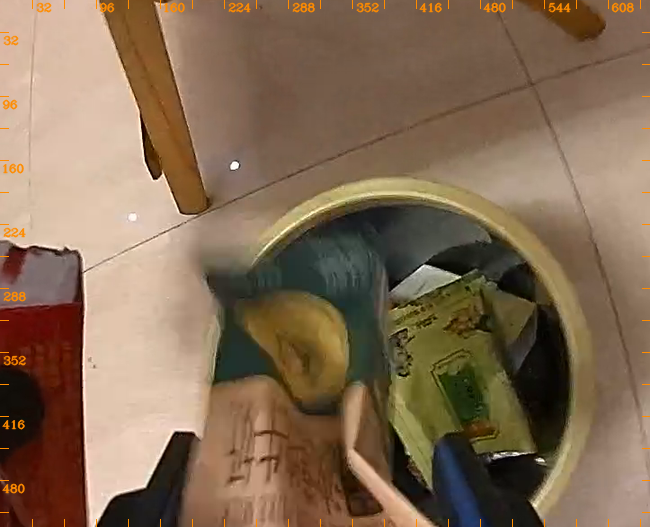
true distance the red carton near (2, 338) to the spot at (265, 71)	61.2 centimetres
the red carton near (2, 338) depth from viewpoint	10.7 centimetres
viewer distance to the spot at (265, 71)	66.2 centimetres
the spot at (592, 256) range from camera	47.8 centimetres
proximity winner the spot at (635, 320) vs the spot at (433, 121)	the spot at (635, 320)
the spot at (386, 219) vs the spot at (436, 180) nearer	the spot at (386, 219)
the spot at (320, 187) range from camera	60.5 centimetres
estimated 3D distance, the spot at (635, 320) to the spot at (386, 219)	27.7 centimetres
